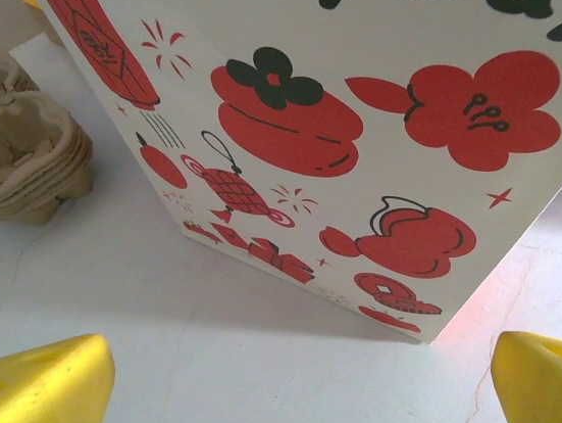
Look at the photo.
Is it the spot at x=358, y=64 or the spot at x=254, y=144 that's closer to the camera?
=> spot at x=358, y=64
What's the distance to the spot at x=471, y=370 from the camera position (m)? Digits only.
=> 0.256
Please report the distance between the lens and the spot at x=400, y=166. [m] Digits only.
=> 0.138
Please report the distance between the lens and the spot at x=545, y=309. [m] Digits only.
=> 0.270
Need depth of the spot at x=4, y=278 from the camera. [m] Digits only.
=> 0.338
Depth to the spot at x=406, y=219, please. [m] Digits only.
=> 0.162
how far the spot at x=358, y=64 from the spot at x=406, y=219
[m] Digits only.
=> 0.075
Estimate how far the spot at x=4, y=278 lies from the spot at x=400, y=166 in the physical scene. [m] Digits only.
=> 0.344
